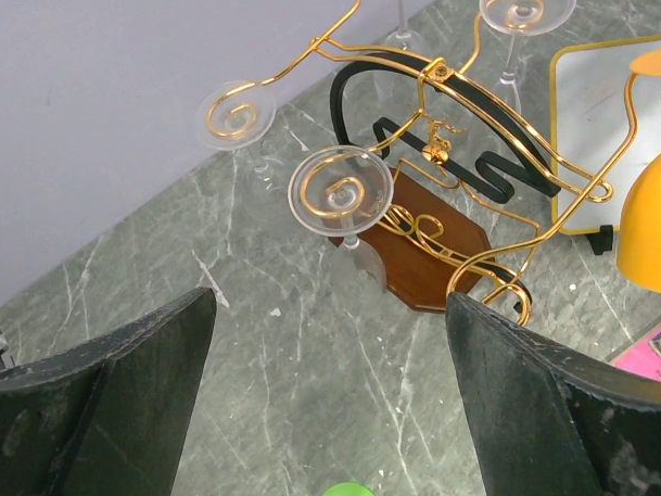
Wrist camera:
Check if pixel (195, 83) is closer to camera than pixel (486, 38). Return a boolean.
true

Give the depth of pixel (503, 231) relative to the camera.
54.2 cm

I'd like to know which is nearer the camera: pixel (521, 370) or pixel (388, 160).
pixel (521, 370)

